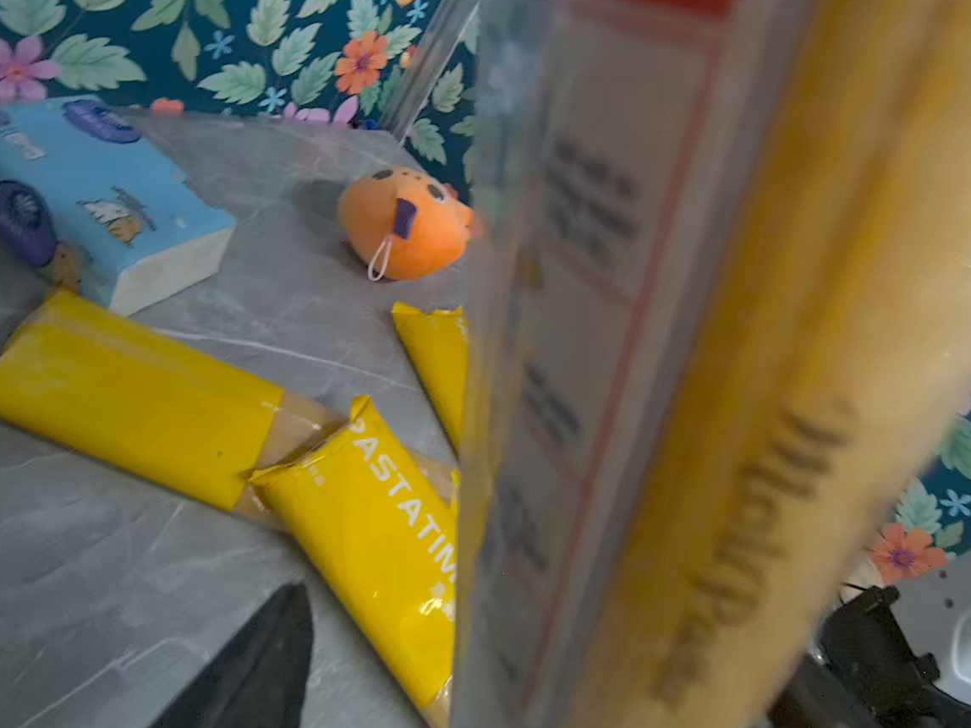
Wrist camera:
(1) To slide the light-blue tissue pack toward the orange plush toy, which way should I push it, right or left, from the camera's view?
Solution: right
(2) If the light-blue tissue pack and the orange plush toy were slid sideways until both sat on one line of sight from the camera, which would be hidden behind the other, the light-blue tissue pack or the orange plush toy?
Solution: the orange plush toy
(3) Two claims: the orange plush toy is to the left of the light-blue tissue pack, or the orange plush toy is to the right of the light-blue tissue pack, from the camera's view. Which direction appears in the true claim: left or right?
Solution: right
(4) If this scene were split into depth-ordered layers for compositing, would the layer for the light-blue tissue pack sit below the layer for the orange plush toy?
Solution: no
